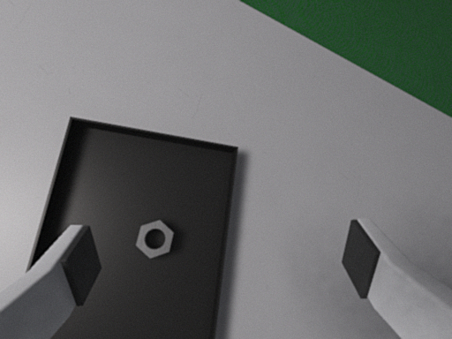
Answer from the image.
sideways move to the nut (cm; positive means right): -9.2
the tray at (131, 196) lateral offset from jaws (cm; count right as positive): -11.4
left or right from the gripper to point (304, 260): right
